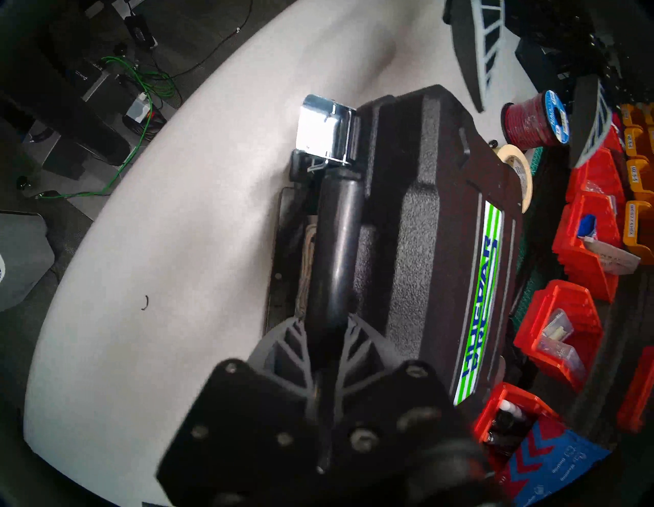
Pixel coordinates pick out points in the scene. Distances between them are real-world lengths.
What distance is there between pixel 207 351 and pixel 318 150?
0.734 ft

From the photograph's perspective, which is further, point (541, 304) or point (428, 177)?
point (541, 304)

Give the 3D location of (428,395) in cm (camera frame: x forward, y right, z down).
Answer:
(6.4, 2.9, 4.0)

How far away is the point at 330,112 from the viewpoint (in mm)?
137

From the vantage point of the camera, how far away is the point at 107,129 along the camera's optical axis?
22.56 inches

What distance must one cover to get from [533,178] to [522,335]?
12.47 inches

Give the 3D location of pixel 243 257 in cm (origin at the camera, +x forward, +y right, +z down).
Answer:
(25.2, -8.1, 0.6)

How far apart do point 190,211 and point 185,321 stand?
0.357ft

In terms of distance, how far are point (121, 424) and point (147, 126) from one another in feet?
3.077

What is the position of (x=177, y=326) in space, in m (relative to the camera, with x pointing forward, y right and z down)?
(0.233, -0.144, 0.075)

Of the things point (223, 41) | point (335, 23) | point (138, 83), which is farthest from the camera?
point (223, 41)

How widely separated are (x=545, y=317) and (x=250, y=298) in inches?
13.80

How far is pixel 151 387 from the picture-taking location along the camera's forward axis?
226 mm

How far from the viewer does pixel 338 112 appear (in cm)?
13.7

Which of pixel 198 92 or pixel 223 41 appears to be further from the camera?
pixel 223 41

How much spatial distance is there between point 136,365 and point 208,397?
23.2cm

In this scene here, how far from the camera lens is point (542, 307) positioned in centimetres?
27.1

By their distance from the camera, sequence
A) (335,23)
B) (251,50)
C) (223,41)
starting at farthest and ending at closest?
(223,41) → (335,23) → (251,50)

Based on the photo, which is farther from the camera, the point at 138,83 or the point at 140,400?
the point at 138,83

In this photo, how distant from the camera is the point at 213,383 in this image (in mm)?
70

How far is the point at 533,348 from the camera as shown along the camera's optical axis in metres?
0.255

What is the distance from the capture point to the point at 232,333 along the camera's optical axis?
25.2 cm

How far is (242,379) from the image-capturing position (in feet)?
0.237
